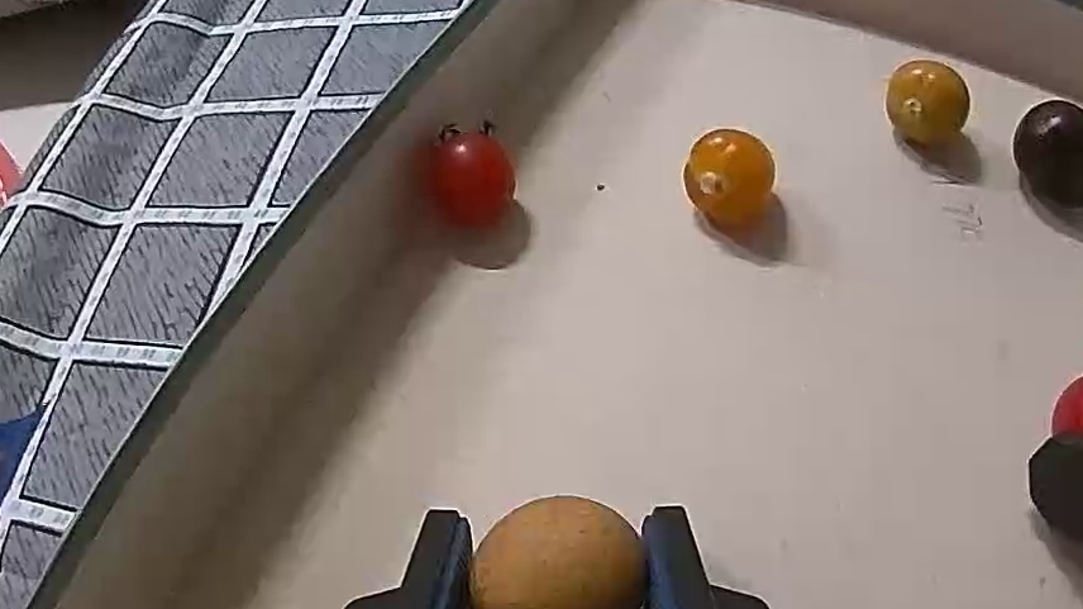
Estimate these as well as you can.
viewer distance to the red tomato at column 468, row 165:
0.164 metres
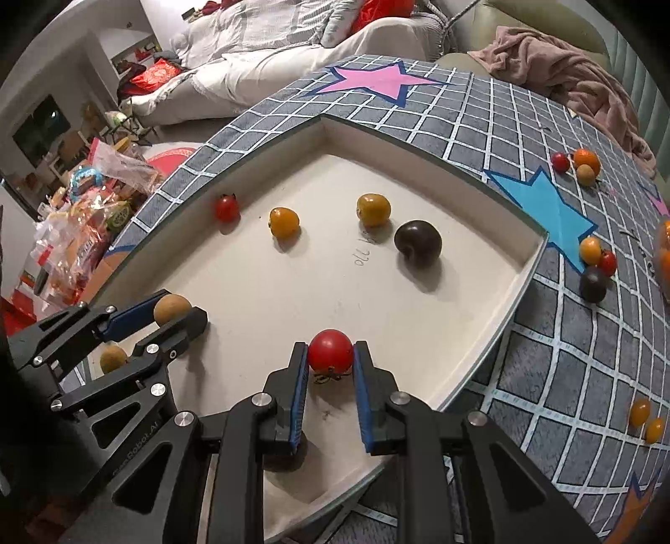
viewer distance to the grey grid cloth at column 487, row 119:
0.224 metres
